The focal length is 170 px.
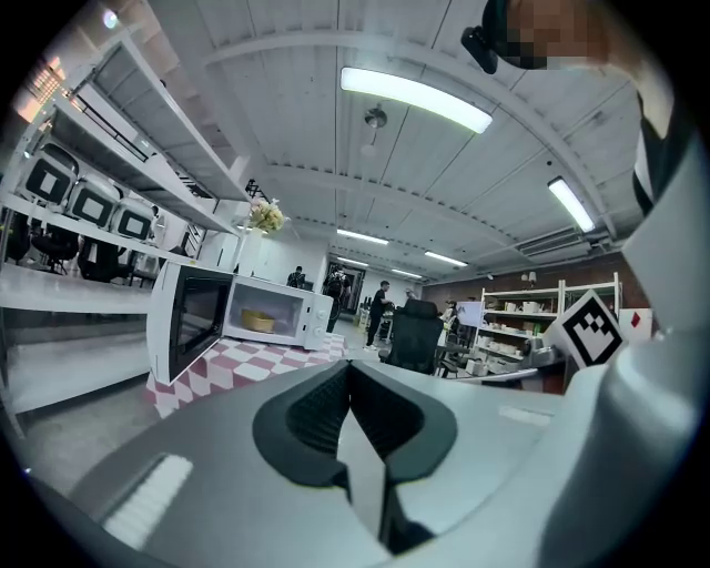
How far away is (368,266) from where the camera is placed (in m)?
4.82

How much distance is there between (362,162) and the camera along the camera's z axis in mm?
2079

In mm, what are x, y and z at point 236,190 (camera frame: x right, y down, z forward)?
(-1211, -954, 1430)

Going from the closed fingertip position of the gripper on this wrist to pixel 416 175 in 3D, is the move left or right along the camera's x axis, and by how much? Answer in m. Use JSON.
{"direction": "right", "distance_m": 0.910}

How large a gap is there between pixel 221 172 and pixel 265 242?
12.016 ft

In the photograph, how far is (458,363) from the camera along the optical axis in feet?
10.62

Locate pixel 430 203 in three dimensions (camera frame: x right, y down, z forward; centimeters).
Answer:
(131.9, -129.8, 251.5)

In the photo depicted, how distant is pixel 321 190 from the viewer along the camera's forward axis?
292.2 cm

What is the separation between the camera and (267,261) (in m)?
4.50

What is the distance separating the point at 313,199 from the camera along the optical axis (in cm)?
328.9

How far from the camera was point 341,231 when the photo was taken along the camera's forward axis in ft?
12.07

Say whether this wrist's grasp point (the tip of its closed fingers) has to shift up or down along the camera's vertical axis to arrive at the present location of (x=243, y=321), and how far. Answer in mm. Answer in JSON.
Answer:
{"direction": "down", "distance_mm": 116}

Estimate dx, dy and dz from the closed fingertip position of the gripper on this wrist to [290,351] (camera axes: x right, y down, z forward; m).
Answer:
(-0.261, 0.234, 0.521)

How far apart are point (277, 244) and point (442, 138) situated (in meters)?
4.49

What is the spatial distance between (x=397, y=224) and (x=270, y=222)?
3.38 meters

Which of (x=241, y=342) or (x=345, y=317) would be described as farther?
(x=345, y=317)

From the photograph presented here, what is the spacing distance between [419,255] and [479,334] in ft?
8.58

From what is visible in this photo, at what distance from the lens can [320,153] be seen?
6.702 ft

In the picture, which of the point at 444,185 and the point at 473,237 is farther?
the point at 473,237

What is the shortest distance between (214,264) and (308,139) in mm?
2056

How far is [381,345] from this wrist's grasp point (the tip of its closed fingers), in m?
4.25

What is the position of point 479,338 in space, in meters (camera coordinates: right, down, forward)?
(3.130, 1.430, 3.415)

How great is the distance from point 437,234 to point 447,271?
64.76 inches

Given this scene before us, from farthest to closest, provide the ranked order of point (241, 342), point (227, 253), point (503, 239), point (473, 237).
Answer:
1. point (227, 253)
2. point (473, 237)
3. point (503, 239)
4. point (241, 342)

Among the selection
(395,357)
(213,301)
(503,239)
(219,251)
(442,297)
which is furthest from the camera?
(442,297)

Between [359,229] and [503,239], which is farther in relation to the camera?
[359,229]

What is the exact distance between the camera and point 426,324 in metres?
1.53
